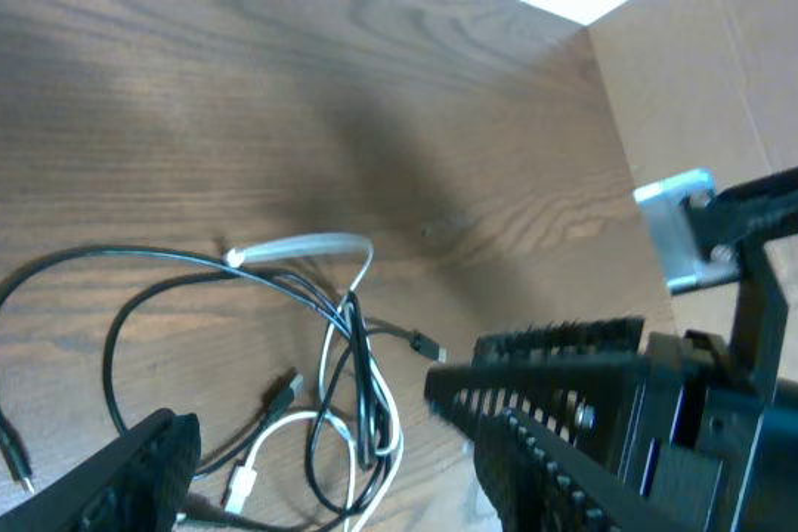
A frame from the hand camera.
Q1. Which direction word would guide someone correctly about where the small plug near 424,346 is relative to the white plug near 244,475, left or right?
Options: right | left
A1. right

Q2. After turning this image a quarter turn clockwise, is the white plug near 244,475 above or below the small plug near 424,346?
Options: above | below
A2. above

